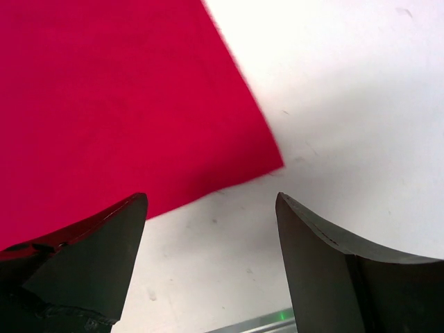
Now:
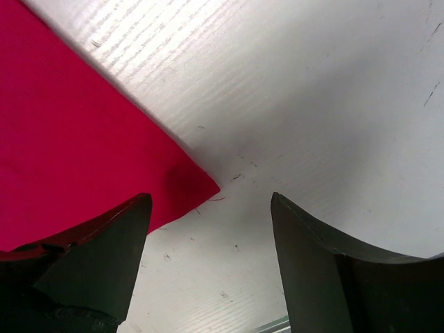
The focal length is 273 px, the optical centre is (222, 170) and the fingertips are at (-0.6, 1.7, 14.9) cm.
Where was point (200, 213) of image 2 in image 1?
[261, 183]
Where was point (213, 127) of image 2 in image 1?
[294, 114]
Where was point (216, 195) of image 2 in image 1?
[278, 169]
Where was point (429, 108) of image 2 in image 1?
out of view
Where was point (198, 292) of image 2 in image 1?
[227, 264]
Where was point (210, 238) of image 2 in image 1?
[258, 210]
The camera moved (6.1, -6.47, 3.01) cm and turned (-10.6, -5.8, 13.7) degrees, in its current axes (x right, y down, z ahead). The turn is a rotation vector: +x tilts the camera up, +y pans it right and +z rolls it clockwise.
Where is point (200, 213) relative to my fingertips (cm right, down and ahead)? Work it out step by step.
In image 1: (261, 183)
Lens distortion: small
With the camera's turn undone = (261, 183) rotated by (10.6, 5.8, -13.7) degrees = (286, 119)
Shift in y = 119 − 213 = -94 px
Pixels from centre = 119 − 170 = -51 px
Depth = (focal length × move down − pixels from centre × move ahead) ÷ shift = (273 × (-6.47) − (-51) × 3.01) ÷ (-94) = (-1766.31 − (-153.51)) ÷ (-94) = -1612.8 ÷ (-94) = 17.2 cm
Right of the camera = (x − centre x) × depth ÷ focal length = (200 − 222) × 17.2 ÷ 273 = -1.4 cm
Down from the camera = (y − centre y) × depth ÷ focal length = (213 − 170) × 17.2 ÷ 273 = 2.7 cm
Offset = (right, down, depth) − fingertips = (-1.4, 2.7, 17.2) − (-0.6, 1.7, 14.9) = (-0.8, 1.0, 2.3) cm
If I closed now, would that point be between the fingertips? no
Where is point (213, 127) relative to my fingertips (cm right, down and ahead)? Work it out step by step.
In image 1: (294, 114)
Lens distortion: small
With the camera's turn undone = (294, 114) rotated by (10.6, 5.8, -13.7) degrees = (307, 35)
Shift in x = 307 − 213 = 94 px
Pixels from centre = 307 − 222 = 85 px
Depth = (focal length × move right − pixels from centre × move ahead) ÷ shift = (273 × 6.1 − 85 × 3.01) ÷ 94 = (1665.3 − 255.85) ÷ 94 = 1409.45 ÷ 94 = 15.0 cm
Right of the camera = (x − centre x) × depth ÷ focal length = (213 − 222) × 15.0 ÷ 273 = -0.5 cm
Down from the camera = (y − centre y) × depth ÷ focal length = (127 − 170) × 15.0 ÷ 273 = -2.4 cm
Offset = (right, down, depth) − fingertips = (-0.5, -2.4, 15.0) − (-0.6, 1.7, 14.9) = (0.1, -4.1, 0.1) cm
If I closed now, would that point be between the fingertips? no
